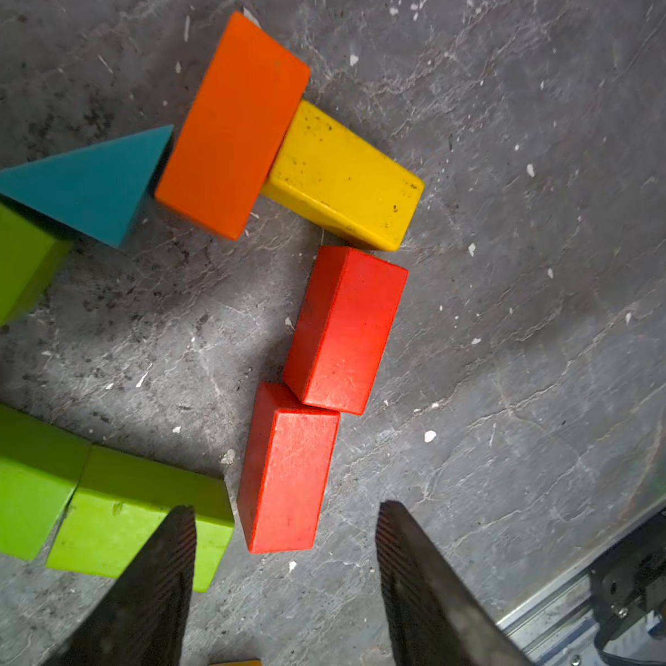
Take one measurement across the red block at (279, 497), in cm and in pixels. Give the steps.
Real span: about 6.1 cm
Edges: (268, 551), (299, 401)
Span in pixels = sqrt((299 - 268)^2 + (551 - 401)^2) = 153 px
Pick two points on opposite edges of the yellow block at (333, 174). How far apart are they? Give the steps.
Real span: about 5.7 cm
Edges: (281, 146), (412, 217)
Span in pixels = sqrt((412 - 281)^2 + (217 - 146)^2) = 149 px
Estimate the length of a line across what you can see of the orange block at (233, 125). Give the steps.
Real span: about 2.9 cm
Edges: (191, 107), (279, 146)
Span in pixels = sqrt((279 - 191)^2 + (146 - 107)^2) = 96 px
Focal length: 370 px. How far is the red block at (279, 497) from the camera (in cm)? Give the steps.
Depth = focal length * real span / span in pixels = 370 * 6.1 / 153 = 14.8 cm
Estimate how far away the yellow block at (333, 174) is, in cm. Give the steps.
Depth = focal length * real span / span in pixels = 370 * 5.7 / 149 = 14.2 cm
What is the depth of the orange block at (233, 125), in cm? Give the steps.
Depth = focal length * real span / span in pixels = 370 * 2.9 / 96 = 11.2 cm
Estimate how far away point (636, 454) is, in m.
0.272
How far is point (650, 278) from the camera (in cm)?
24.1
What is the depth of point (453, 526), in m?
0.227
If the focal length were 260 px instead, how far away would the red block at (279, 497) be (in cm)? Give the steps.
Depth = focal length * real span / span in pixels = 260 * 6.1 / 153 = 10.4 cm
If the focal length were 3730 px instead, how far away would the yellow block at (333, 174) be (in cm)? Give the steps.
Depth = focal length * real span / span in pixels = 3730 * 5.7 / 149 = 142.7 cm
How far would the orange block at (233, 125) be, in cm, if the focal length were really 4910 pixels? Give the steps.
Depth = focal length * real span / span in pixels = 4910 * 2.9 / 96 = 148.3 cm
